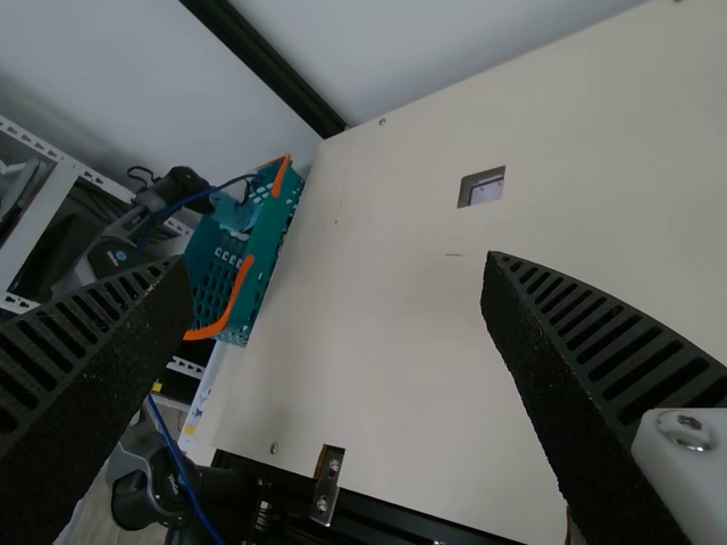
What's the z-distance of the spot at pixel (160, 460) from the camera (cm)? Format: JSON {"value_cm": 46.6}
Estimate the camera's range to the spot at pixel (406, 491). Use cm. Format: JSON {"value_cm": 43.8}
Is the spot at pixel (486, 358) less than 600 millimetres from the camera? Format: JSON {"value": true}
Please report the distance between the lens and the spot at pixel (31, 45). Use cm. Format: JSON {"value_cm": 92.3}
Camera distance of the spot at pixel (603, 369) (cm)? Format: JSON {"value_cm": 7.6}
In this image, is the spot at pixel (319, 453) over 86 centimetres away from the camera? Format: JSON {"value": false}
